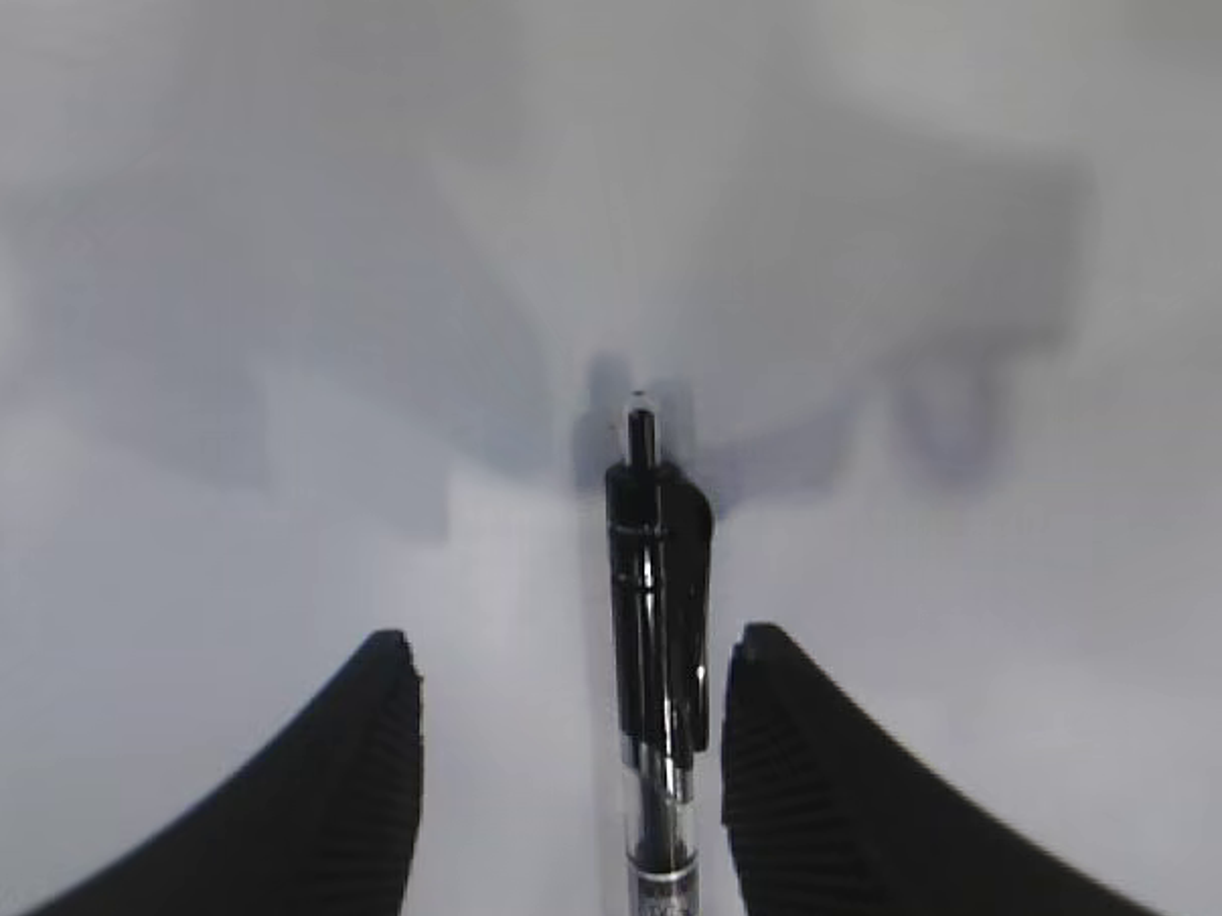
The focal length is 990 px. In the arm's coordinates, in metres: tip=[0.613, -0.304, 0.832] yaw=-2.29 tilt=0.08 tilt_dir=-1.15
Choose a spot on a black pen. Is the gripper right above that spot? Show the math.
Black pen: at (657, 669)
Spot straight below the gripper: (555, 530)
Gap right in the picture ≈ 0.015 m
Gap up in the picture ≈ -0.019 m
Picture right, in the arm's axes = (cos(yaw), sin(yaw)) = (cos(-2.29), sin(-2.29)) = (-0.659, -0.752)
Picture up, in the arm's axes = (-sin(yaw), cos(yaw)) = (0.752, -0.659)
Move = gap right × picture right + gap up × picture up = 0.015 × (-0.659, -0.752) + (-0.019) × (0.752, -0.659) = (-0.024, 0.001) m
Goal = tip + move = (0.613, -0.304) + (-0.024, 0.001) = (0.589, -0.303) m
Length of the move = √((-0.024)² + 0.001²) = 0.024 m
Lined up (within 0.02 m)? 0.024 ≥ 0.02, so no
